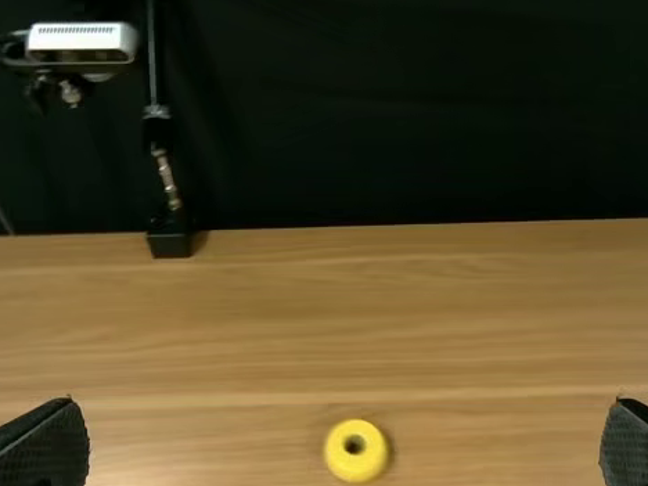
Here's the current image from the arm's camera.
- the spot at pixel [100, 254] camera distance (cm): 63.7
- camera range to the spot at pixel [616, 141] (cm): 67.0
- the spot at pixel [184, 45] z distance from camera (cm): 64.2
